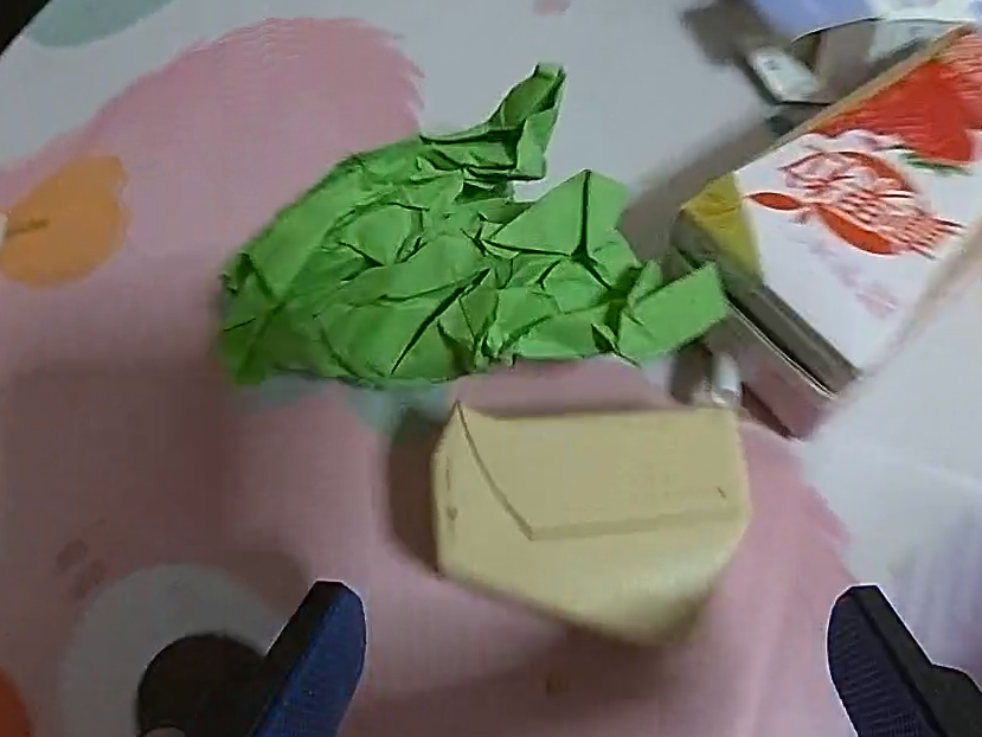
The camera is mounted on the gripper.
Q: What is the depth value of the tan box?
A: about 13.4 cm
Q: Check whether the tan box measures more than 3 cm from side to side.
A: yes
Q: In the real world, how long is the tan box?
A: about 6.1 cm
